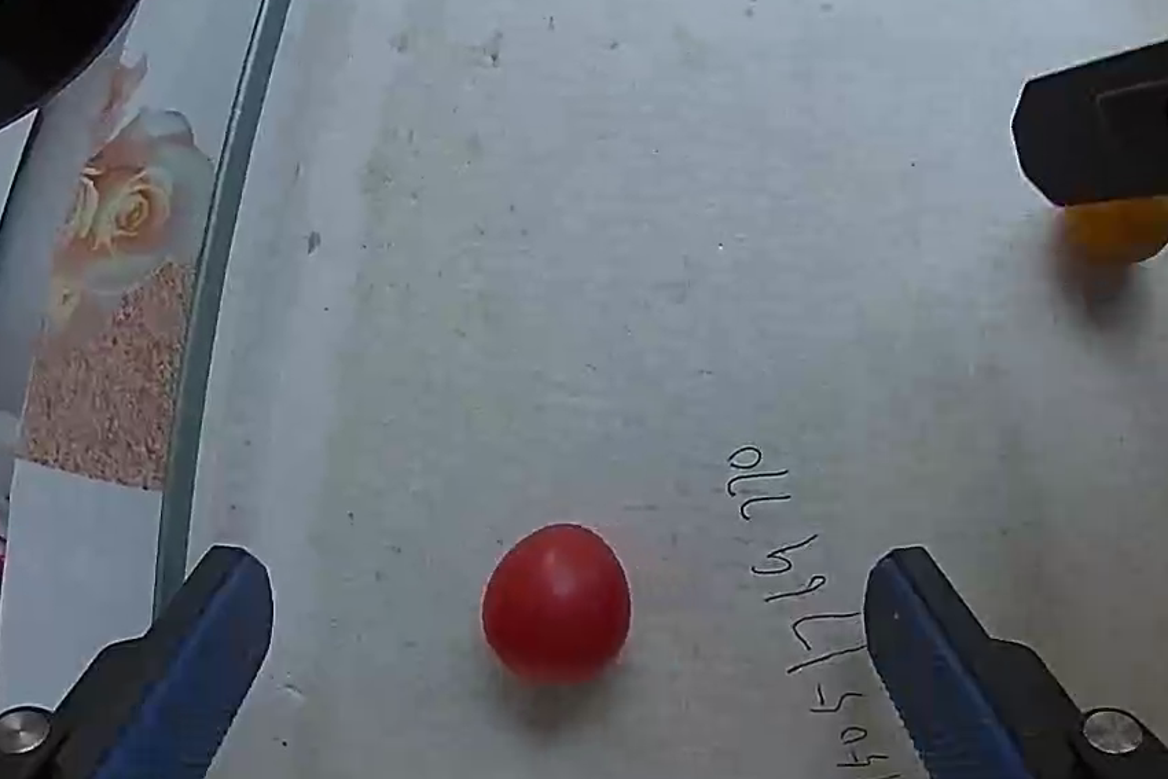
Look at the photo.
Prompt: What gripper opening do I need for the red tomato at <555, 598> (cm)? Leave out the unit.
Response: 2.2

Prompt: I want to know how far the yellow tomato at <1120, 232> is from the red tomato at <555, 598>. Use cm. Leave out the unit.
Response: 11.3

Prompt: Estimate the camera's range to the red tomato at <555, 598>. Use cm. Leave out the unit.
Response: 11.9

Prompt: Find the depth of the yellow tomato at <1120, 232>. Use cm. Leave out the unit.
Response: 12.4

